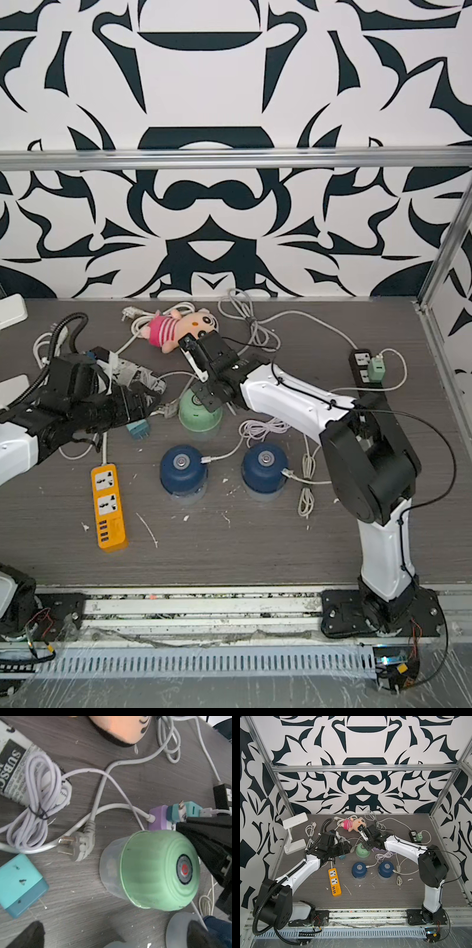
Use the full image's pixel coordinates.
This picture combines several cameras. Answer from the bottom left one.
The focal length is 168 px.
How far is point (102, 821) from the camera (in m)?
0.26
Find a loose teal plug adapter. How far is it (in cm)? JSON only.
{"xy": [16, 884], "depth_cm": 15.7}
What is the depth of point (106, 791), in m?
0.27
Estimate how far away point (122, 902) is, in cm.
25.9
